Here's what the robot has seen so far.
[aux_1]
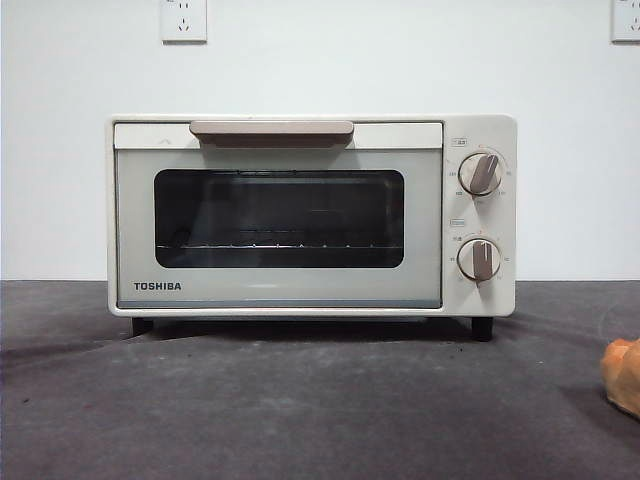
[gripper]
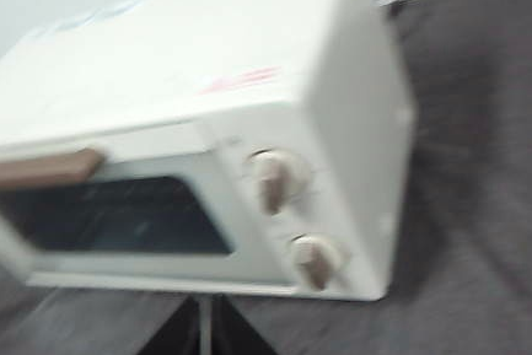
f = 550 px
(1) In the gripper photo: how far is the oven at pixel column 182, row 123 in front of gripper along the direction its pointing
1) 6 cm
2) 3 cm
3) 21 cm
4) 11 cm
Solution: 3)
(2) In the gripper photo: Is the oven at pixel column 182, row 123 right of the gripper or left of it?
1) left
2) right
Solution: 1)
